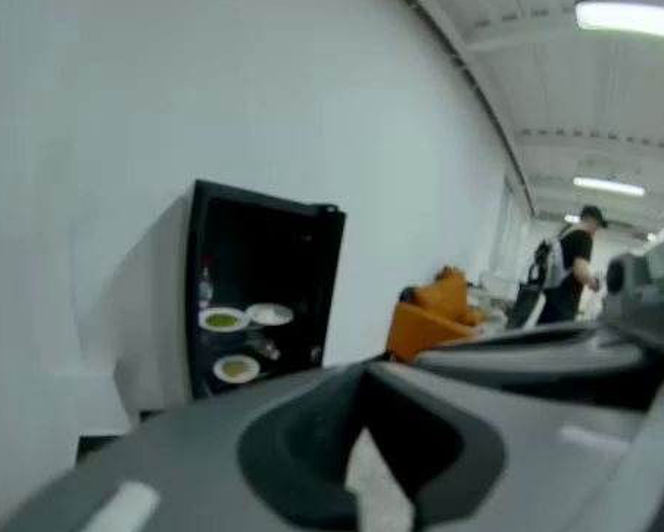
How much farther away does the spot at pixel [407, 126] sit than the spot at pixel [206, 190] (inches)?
Approx. 30.9 inches.
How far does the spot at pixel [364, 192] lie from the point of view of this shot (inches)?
Approx. 46.1 inches.
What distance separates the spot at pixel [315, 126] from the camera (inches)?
Approx. 36.0 inches.
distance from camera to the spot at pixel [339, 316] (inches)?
Approx. 50.4 inches.
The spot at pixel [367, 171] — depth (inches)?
Approx. 45.2 inches.
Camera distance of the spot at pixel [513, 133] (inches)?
Approx. 85.0 inches.
